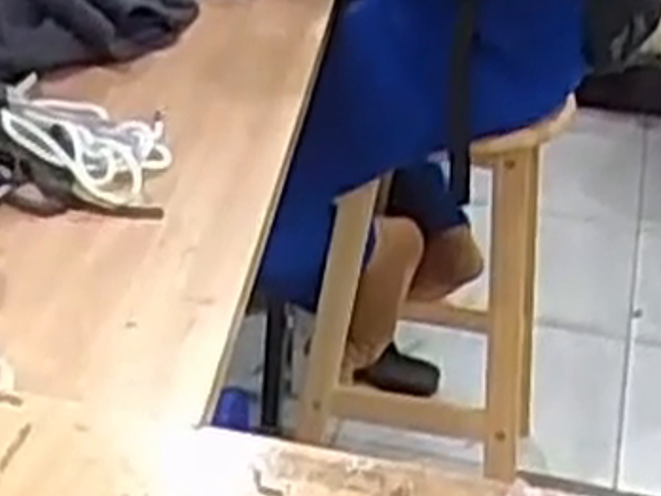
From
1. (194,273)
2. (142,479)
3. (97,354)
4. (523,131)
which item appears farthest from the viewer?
(523,131)

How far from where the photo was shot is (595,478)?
1997mm

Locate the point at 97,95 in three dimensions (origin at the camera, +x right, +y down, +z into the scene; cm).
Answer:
(-19.8, -13.0, 124.0)

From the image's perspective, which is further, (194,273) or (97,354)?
(194,273)

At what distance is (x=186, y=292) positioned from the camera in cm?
100.3

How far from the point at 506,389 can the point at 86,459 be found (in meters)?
1.037

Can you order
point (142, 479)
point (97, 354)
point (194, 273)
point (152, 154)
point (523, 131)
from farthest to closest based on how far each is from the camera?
1. point (523, 131)
2. point (152, 154)
3. point (194, 273)
4. point (97, 354)
5. point (142, 479)

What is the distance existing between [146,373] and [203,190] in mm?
273

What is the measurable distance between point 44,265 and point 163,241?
0.090 m

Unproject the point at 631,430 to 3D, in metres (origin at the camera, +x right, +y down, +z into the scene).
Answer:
(0.412, 0.251, 2.029)

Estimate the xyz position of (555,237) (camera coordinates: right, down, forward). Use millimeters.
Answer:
(365, -17, 2398)

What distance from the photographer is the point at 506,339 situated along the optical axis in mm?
1740

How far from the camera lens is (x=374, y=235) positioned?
165.4 cm

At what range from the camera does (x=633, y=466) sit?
1980mm

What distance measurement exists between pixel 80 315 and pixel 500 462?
897 mm

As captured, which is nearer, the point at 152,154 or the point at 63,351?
the point at 63,351

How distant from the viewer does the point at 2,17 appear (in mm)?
1253

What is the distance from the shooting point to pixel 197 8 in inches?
54.16

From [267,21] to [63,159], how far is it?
0.324m

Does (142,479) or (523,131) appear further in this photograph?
(523,131)

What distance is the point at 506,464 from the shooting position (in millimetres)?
1752

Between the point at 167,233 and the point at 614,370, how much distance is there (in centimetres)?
120.2

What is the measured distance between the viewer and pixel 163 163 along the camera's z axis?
1146 mm
